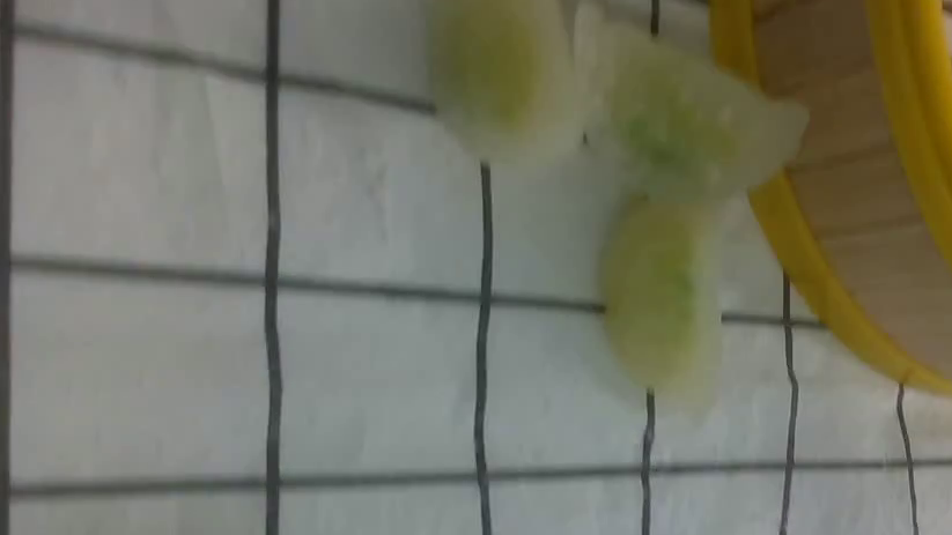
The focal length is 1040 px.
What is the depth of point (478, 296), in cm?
24.2
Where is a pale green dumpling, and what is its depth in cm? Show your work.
Position in the image: (699, 135)
Edges: (579, 79), (773, 174)
Size in pixels = sqrt((773 - 579)^2 + (174 - 79)^2) = 216 px
Physical size ≈ 5.3 cm
Depth = focal length * physical size / size in pixels = 1040 * 5.3 / 216 = 25.5 cm
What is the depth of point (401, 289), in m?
0.232
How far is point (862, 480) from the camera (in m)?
0.312
